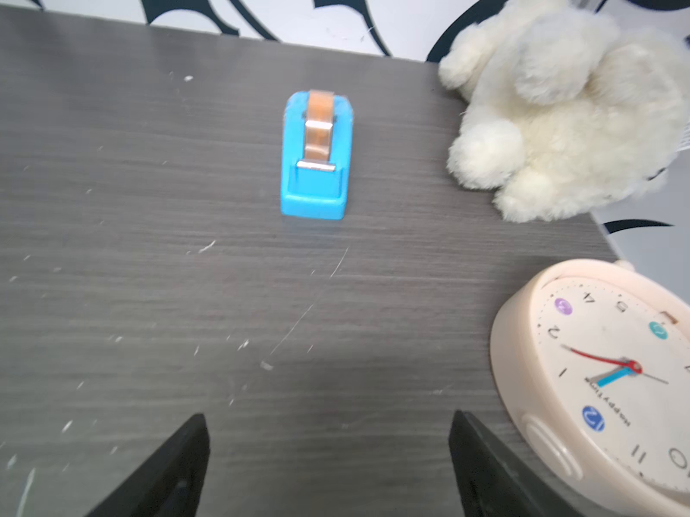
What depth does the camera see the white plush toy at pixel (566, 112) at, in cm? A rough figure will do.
approximately 21 centimetres

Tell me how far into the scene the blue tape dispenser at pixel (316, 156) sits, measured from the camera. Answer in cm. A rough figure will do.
approximately 22 centimetres

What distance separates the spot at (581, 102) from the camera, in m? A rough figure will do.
approximately 0.20 metres

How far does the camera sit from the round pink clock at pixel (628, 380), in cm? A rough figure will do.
approximately 15 centimetres

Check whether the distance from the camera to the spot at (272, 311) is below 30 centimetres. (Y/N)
Y

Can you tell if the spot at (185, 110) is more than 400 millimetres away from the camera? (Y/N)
N

